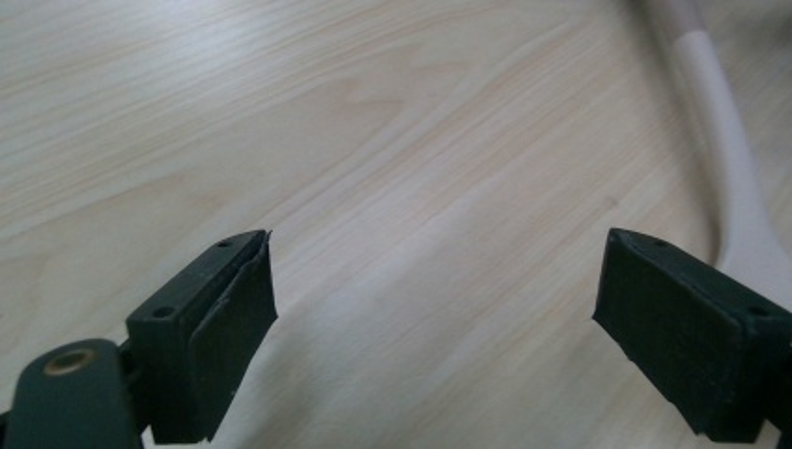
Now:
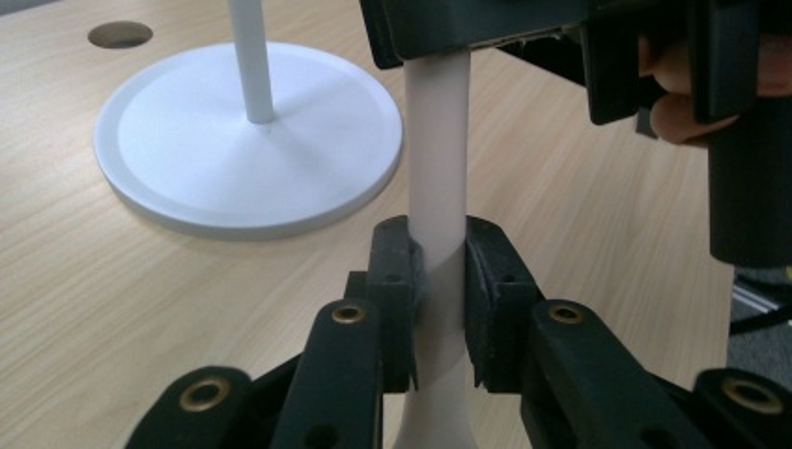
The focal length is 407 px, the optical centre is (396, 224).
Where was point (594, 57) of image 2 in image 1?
moved
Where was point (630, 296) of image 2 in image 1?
out of view
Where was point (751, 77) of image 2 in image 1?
moved
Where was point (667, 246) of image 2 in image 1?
out of view
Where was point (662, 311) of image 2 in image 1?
out of view
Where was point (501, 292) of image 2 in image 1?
on the gripper
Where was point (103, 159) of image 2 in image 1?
out of view
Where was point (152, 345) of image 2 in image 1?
[408, 58]
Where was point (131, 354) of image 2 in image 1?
[388, 61]
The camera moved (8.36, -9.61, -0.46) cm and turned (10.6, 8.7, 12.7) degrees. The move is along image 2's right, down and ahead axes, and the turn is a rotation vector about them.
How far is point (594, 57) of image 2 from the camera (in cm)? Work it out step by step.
In image 1: it moved, so can't triangulate
Depth ≈ 15.0 cm
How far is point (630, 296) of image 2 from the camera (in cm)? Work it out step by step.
In image 1: out of view, so can't triangulate
Depth ≈ 25.3 cm
